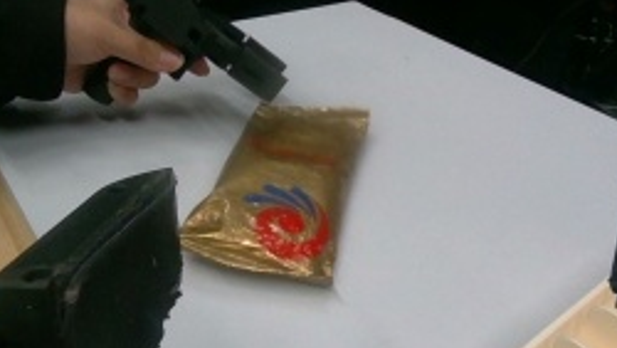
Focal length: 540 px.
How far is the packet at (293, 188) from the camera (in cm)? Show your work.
Actual size ≈ 8.5 cm
Edge pixels: (220, 171), (345, 200)
Apparent size = sqrt((345 - 220)^2 + (200 - 171)^2) = 128 px
Distance = focal length * actual size / apparent size = 540 * 8.5 / 128 = 35.9 cm
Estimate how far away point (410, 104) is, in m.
0.515
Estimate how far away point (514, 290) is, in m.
0.324
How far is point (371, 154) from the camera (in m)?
0.435
